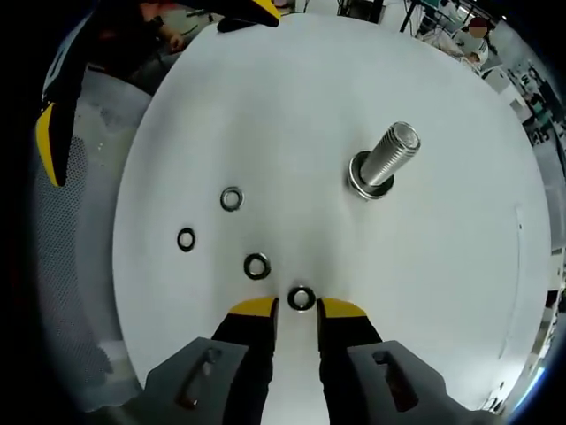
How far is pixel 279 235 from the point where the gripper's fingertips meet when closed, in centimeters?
5.0

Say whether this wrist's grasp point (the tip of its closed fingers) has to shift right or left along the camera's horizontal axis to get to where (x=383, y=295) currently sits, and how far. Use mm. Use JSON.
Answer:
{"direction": "right", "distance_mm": 66}

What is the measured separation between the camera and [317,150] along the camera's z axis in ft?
0.47

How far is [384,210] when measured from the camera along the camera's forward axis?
133 millimetres

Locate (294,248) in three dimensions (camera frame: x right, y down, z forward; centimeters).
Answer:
(0.3, 2.2, 12.8)

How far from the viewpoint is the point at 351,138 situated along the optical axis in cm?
14.5

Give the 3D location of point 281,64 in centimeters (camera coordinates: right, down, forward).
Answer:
(-1.0, -18.1, 16.9)

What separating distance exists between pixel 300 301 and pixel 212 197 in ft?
0.33

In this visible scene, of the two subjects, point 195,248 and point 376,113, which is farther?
point 376,113

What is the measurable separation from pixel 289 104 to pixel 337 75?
7.7 cm

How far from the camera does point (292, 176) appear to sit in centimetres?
13.9

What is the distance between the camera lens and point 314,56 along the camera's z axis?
17.3 cm

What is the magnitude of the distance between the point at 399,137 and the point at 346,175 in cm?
6.6

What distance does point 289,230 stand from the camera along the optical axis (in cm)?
13.1

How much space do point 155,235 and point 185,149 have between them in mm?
83

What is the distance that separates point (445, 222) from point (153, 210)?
0.27 meters

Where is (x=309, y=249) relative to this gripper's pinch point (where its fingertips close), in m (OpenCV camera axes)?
(0.009, -0.039, 0.003)

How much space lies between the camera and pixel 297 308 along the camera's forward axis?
0.12 meters

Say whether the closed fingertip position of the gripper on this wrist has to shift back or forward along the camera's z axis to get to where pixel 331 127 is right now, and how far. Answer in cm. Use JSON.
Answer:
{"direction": "forward", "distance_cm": 2.2}

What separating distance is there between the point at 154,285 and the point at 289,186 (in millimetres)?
143

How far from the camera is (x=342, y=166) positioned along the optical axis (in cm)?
14.0

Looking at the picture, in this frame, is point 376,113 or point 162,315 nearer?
point 162,315

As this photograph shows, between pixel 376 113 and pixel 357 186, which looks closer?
pixel 357 186

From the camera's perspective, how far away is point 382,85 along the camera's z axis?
0.16m

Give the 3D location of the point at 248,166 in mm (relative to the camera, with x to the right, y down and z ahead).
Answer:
(-32, -39, 141)
